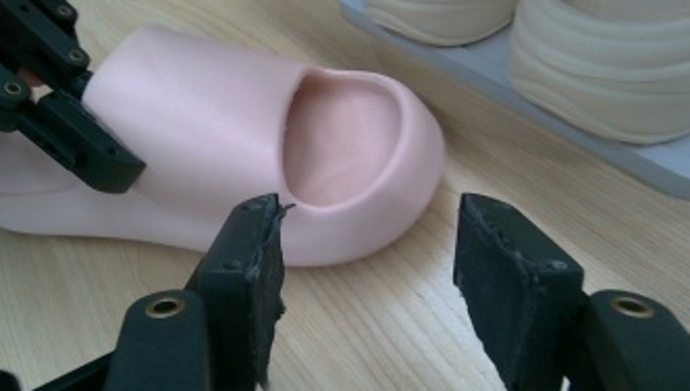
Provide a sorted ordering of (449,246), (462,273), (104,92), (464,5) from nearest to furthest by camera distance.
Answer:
(462,273) → (104,92) → (449,246) → (464,5)

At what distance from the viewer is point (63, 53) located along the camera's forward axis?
173 mm

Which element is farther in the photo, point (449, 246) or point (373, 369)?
point (449, 246)

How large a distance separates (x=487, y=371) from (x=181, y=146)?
13.9 centimetres

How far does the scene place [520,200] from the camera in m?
0.195

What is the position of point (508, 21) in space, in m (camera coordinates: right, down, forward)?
(0.084, -0.089, 0.235)

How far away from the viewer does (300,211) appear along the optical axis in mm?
171

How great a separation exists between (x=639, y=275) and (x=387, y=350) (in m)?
0.097

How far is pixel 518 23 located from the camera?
0.183m

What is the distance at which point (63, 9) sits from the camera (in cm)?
18.3

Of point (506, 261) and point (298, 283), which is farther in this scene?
point (298, 283)

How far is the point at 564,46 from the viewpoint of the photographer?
0.537 ft

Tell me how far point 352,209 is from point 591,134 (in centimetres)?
10.9

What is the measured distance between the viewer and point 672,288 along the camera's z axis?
0.163 meters

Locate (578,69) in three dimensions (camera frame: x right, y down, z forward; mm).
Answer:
(83, -45, 164)

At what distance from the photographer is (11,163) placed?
0.727ft

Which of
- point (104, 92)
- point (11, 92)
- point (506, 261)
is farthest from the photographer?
point (104, 92)

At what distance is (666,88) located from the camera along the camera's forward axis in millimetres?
157

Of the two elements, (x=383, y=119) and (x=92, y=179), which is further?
(x=383, y=119)

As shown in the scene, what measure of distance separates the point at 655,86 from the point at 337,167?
0.383 feet

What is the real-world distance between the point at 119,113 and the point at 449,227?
0.462ft

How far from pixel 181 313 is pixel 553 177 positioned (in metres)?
0.176

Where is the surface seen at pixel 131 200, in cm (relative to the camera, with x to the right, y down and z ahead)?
(-9.4, 0.2, 19.7)
